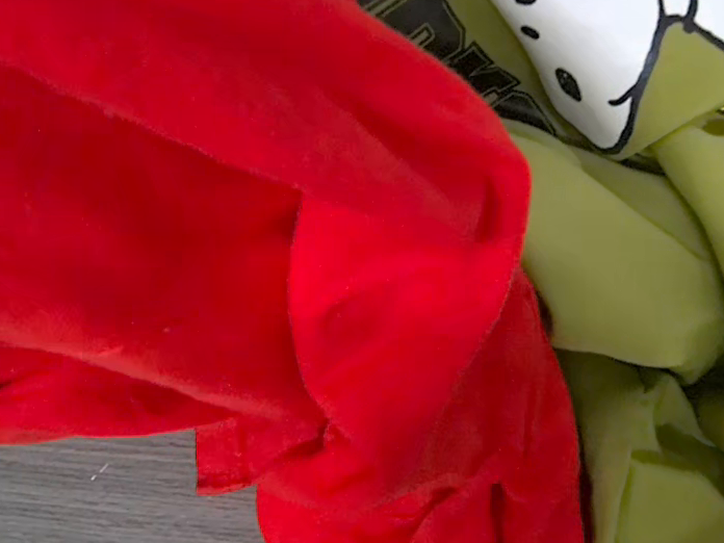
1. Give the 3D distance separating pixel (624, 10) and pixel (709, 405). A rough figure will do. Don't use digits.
One hundred thirteen millimetres.
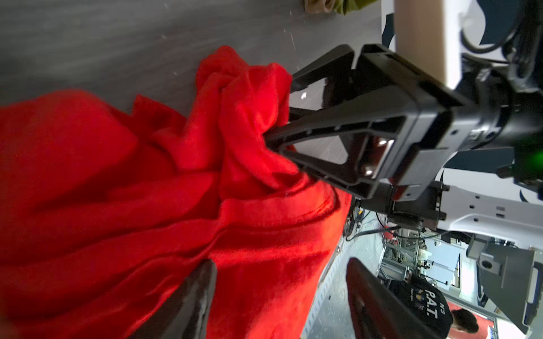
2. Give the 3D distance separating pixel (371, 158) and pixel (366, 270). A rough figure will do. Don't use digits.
Fifty-six millimetres.
